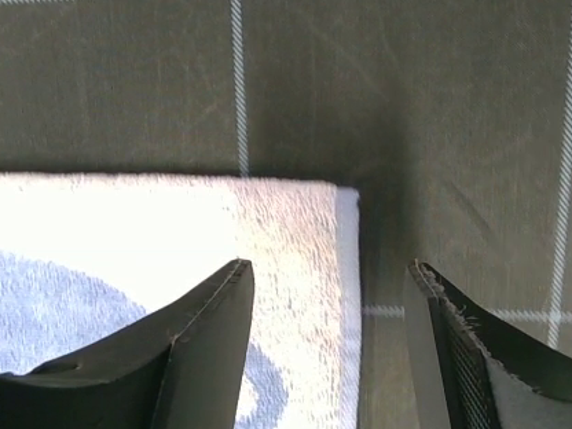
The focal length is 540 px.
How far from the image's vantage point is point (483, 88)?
161 millimetres

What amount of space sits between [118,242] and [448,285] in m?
0.123

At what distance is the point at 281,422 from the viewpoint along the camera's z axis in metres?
0.199

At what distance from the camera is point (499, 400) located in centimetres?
6.5

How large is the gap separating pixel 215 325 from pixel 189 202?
0.091 metres

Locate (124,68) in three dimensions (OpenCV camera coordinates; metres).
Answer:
(-0.054, -0.049, 0.185)

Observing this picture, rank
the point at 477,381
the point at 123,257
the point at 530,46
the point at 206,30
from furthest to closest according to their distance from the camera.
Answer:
the point at 123,257, the point at 206,30, the point at 530,46, the point at 477,381

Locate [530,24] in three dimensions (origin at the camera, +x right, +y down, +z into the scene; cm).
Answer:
(7.3, -5.7, 15.5)

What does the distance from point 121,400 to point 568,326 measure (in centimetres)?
15.8

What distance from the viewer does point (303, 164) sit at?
179 millimetres

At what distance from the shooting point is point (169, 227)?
7.58 inches

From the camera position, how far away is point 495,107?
0.531ft

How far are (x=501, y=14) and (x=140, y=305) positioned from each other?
0.510 feet

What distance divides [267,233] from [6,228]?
0.098m

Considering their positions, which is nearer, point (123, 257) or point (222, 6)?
point (222, 6)

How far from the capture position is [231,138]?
0.182 metres

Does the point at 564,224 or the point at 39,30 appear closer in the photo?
the point at 564,224

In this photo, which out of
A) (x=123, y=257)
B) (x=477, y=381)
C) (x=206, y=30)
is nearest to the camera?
(x=477, y=381)

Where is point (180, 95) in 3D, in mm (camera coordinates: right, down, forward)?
(-35, -40, 183)

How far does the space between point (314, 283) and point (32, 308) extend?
0.107 metres

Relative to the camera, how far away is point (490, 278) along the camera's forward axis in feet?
0.570

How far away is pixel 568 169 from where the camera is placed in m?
0.161
